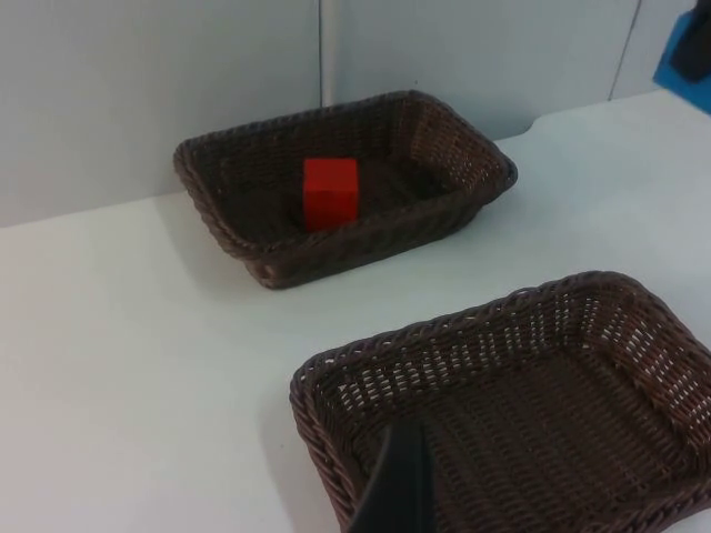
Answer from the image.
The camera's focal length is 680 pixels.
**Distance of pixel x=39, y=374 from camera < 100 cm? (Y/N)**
Y

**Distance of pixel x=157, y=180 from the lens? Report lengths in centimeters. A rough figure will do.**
69 cm

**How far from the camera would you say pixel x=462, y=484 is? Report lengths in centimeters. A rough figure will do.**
46 cm

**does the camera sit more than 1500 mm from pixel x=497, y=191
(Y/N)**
N

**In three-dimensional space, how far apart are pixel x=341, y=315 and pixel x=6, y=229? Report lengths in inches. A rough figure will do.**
13 in

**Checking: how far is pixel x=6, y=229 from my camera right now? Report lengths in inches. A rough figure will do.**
26 in

